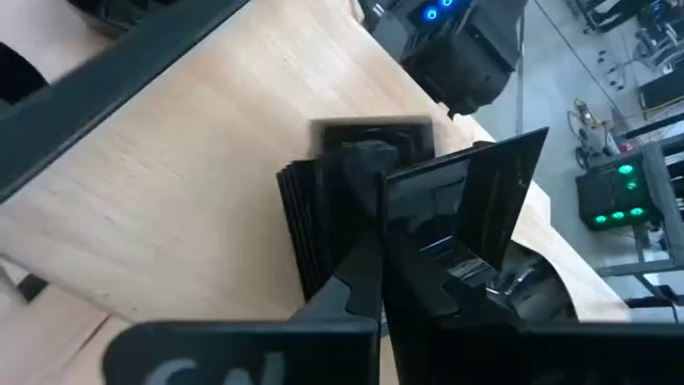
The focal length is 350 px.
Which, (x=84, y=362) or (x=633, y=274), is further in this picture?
(x=633, y=274)

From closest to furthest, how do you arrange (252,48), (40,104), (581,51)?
1. (40,104)
2. (252,48)
3. (581,51)

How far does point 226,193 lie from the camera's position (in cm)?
12.9

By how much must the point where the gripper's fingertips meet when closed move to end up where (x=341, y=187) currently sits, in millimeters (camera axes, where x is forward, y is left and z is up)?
(7, 10, 20)

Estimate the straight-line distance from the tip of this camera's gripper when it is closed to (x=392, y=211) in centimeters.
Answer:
1.4

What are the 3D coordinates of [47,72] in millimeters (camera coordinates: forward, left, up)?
(230, 194, 79)

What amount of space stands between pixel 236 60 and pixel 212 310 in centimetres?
10.1

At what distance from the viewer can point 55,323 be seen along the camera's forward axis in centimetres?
19.4

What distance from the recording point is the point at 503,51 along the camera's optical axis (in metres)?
0.304

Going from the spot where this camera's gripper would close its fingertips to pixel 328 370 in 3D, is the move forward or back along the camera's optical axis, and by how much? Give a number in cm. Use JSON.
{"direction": "back", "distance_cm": 7.3}

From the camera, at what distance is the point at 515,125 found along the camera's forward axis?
8.350 feet

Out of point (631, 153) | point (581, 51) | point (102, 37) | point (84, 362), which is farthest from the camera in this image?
point (581, 51)

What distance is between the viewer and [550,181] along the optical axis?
2.574 metres

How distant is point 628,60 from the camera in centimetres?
424.9

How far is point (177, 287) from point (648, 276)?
3.327 m

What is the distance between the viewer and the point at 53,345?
0.629 feet

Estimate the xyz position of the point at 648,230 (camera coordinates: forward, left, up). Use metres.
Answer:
(2.514, -2.237, -0.288)

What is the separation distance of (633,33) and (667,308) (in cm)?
357.4

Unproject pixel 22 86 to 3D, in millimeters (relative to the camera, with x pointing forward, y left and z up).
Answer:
(204, 186, 62)

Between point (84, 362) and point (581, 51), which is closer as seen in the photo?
point (84, 362)

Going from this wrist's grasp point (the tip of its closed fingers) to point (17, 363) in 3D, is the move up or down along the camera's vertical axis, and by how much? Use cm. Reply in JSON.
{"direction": "down", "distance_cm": 7.1}

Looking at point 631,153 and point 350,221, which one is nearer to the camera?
point 350,221

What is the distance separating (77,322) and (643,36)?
5811mm

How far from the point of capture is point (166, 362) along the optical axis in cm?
3.5

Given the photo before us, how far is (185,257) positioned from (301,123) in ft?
0.256

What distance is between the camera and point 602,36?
14.399ft

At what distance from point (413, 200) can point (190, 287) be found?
77 millimetres
